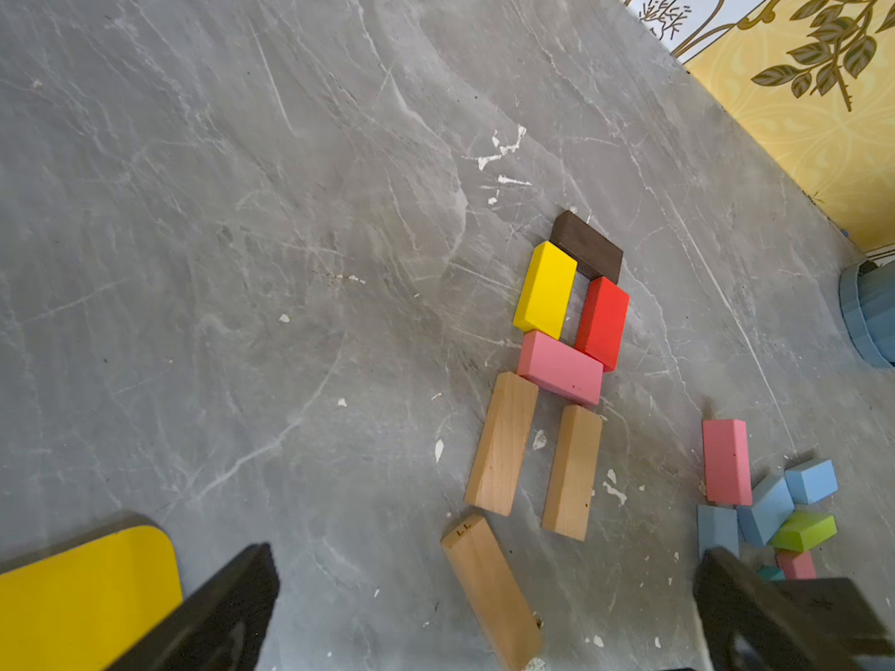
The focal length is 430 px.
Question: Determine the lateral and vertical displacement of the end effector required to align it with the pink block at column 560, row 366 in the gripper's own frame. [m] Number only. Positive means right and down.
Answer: 0.054, 0.064

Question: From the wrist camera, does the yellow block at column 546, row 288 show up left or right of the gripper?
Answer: right

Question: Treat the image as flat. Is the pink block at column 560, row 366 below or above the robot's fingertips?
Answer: above

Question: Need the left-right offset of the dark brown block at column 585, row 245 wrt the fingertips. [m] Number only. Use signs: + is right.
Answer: 0.080

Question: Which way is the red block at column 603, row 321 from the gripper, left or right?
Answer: right

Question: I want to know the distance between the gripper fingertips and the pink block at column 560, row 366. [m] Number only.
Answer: 0.200

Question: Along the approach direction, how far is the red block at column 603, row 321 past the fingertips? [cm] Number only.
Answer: 22.0

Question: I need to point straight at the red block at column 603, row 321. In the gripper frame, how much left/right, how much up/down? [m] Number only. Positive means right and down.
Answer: 0.091, 0.052

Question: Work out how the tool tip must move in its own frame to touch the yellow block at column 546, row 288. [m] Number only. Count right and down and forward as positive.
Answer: 0.046, 0.024, 0.210

